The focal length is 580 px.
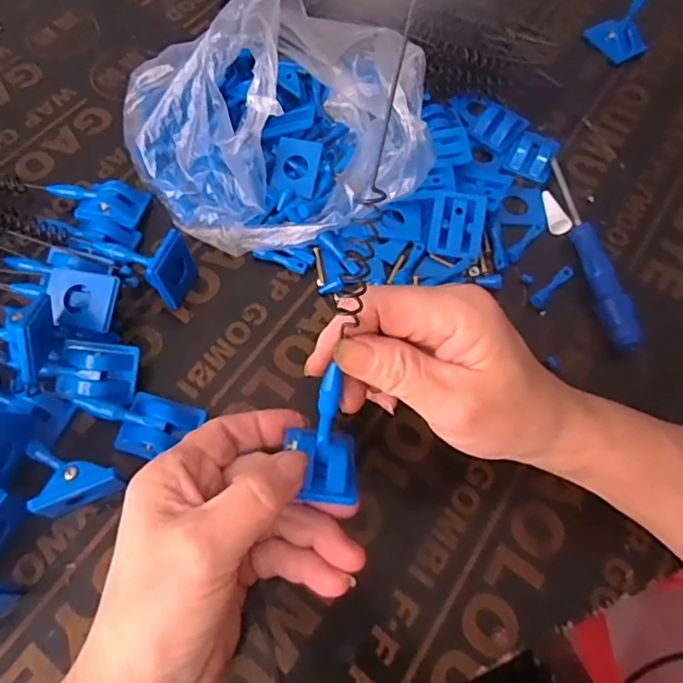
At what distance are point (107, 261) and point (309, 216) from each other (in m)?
0.14

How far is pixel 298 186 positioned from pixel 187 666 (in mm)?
284

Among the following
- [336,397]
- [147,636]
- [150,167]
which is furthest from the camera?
[150,167]

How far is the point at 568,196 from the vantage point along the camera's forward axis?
41.4 centimetres

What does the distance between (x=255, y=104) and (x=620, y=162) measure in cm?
28.4

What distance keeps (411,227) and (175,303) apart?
0.552ft

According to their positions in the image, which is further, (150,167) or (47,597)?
(150,167)

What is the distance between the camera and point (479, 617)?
12.52 inches

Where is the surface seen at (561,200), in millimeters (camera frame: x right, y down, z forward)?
(155, -101, 414)

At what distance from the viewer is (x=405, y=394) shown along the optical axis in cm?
25.6

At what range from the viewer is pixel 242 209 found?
15.19 inches

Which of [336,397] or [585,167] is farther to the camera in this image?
[585,167]

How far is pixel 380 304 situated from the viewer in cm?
25.0

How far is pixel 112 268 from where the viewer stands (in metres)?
0.36

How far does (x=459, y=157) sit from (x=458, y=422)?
23.4 cm

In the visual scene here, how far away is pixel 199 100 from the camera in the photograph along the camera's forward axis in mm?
353

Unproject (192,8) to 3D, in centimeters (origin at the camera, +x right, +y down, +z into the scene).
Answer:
(-13.6, -30.2, 48.8)

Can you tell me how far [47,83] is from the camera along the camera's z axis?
1.438 ft

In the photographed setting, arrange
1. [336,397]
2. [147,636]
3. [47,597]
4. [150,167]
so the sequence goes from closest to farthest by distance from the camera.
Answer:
[147,636]
[336,397]
[47,597]
[150,167]

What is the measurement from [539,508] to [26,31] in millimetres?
535

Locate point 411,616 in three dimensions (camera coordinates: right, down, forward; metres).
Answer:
(0.034, 0.136, 0.316)

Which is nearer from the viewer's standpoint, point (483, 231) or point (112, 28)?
point (483, 231)

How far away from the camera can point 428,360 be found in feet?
0.84
